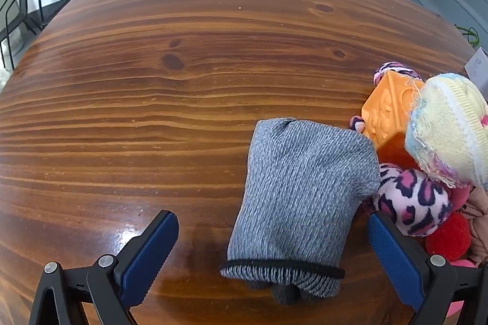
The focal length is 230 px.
Input: Which direction, right or left, would the grey knitted sock at [310, 174] need to go to end up on the other side of the orange cube at [387, 108] as seen by the camera?
Output: right
Input: Asked which side of the grey knitted sock at [310, 174] the orange cube at [387, 108] is on, which answer would be the truth, right or left?
Output: right
Input: A horizontal line sweeps up the photo from the bottom edge. Which of the grey knitted sock at [310, 174] or the orange cube at [387, 108] does it touch first?
Output: the grey knitted sock
